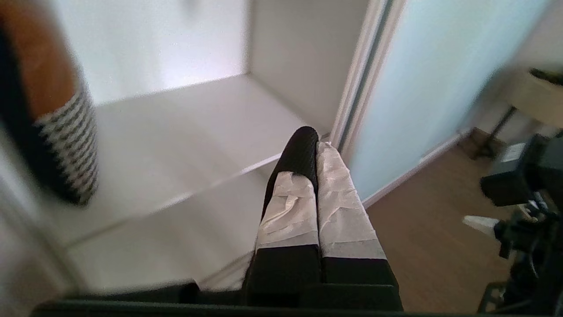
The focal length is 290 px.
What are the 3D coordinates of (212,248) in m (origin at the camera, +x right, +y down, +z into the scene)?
(-0.256, 0.318, 1.054)

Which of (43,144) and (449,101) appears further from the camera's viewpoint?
(449,101)

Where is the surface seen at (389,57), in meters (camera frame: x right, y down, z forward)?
(0.266, -0.261, 0.704)

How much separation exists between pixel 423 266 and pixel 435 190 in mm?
574

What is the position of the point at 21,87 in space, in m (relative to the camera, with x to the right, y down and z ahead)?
(-0.344, -0.099, 0.373)

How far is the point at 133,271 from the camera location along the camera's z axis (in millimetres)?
905

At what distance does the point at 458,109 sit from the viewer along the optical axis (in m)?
1.573

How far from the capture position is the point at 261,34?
3.330 ft

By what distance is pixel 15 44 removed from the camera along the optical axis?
13.71 inches

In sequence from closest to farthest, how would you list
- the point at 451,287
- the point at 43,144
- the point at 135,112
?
the point at 43,144 → the point at 135,112 → the point at 451,287

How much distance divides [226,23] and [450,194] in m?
1.519

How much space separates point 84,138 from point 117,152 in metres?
0.176

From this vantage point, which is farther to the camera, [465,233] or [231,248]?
[465,233]

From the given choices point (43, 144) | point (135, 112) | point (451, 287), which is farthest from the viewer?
point (451, 287)

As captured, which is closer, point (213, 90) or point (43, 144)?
point (43, 144)

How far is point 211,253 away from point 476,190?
1.589 m

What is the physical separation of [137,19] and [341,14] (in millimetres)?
552

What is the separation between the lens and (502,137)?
6.741 feet

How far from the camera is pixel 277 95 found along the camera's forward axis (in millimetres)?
1070

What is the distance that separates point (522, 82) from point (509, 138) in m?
0.523

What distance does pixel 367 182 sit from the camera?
1207mm

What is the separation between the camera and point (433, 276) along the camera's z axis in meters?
1.240

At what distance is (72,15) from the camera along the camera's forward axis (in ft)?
2.206
